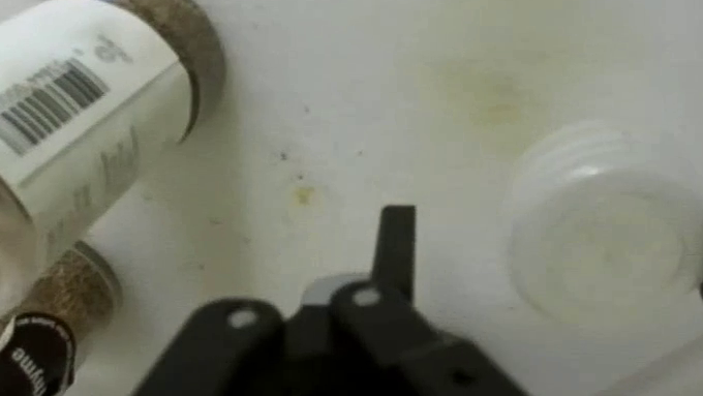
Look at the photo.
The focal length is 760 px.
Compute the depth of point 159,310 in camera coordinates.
0.253 m
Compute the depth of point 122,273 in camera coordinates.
0.248 m
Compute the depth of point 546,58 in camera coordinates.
0.177 m
